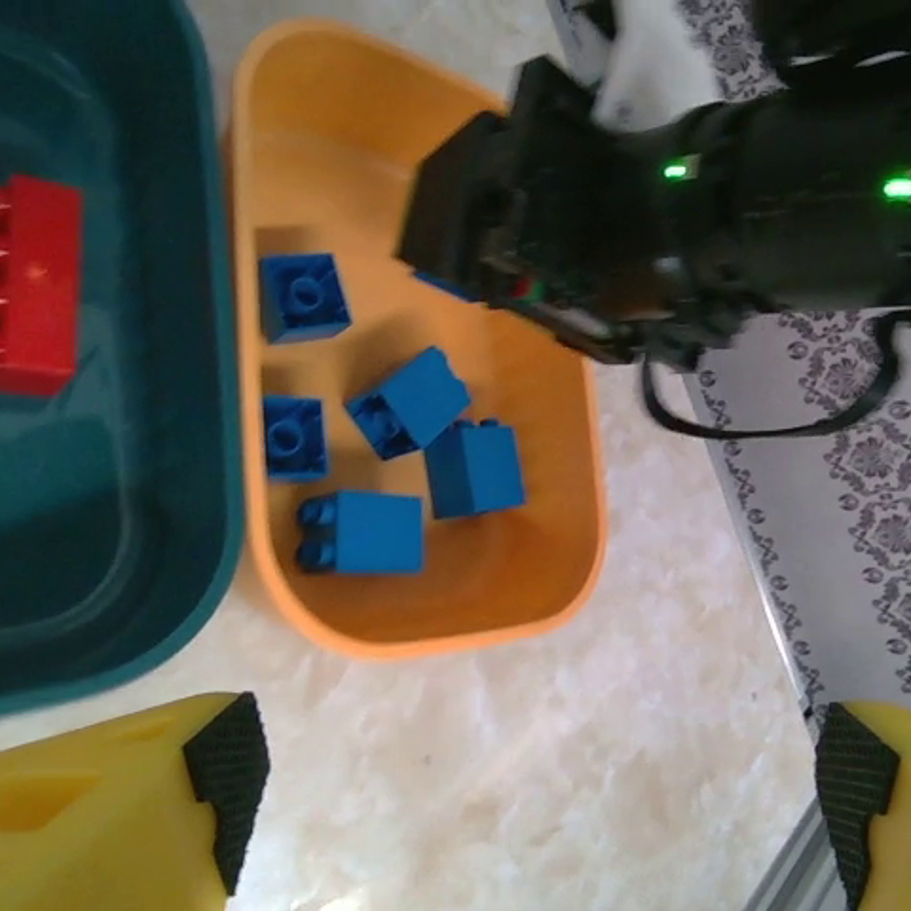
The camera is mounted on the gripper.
If I push the red brick located at (27, 285) from its right side, will it move away from the centre or toward the centre of the photo?
A) toward the centre
B) away from the centre
B
If only the red brick located at (27, 285) can be moved, which way, right or left, should it go in the camera image to line up with the gripper?
A) right
B) left
A
Suppose the teal tub located at (112, 570) and a cup placed at the exact middle of the image trade positions. Which way does the teal tub located at (112, 570) travel, right or left?
A) left
B) right
B
